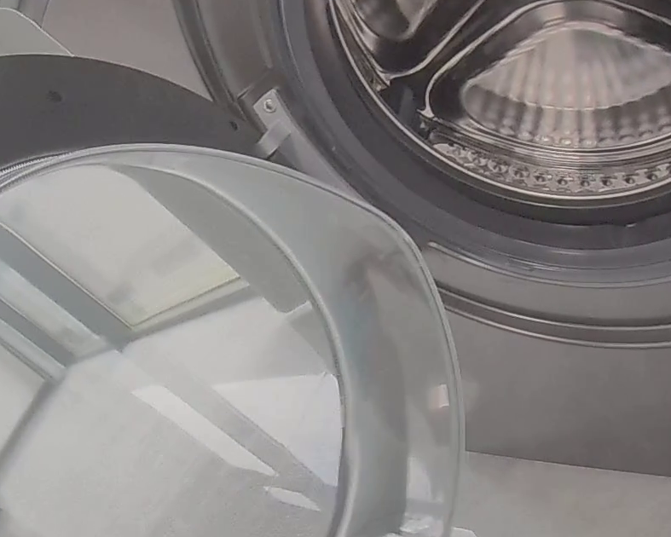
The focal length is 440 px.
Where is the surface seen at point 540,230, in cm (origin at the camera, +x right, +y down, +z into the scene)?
(16.2, -3.6, 36.1)

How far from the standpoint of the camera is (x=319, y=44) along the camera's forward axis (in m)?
0.30

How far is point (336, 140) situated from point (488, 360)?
10.13 inches

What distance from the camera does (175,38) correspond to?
0.32 metres

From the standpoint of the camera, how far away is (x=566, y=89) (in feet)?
1.63

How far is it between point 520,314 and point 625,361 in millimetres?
98

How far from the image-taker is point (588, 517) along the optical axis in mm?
441

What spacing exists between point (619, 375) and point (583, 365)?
3.3 centimetres

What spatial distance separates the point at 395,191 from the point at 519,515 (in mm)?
416

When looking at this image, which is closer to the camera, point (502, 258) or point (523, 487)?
point (502, 258)

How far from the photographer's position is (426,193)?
0.37 m

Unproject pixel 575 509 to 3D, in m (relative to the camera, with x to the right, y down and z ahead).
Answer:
(0.299, 0.256, 0.459)

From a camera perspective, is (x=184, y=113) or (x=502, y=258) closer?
(x=184, y=113)

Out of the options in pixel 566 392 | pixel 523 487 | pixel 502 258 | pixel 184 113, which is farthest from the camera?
pixel 523 487

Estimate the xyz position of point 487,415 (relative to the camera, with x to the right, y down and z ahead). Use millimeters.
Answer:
(186, 163, 512)

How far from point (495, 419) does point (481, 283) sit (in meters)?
0.21

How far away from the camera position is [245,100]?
346 millimetres

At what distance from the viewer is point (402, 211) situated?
1.216ft

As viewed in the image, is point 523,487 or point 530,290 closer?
point 530,290

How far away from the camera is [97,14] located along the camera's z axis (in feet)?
1.02

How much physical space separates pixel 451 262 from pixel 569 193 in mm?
116

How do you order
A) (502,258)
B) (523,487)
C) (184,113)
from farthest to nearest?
1. (523,487)
2. (502,258)
3. (184,113)

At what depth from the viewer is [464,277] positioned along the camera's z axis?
39.5cm
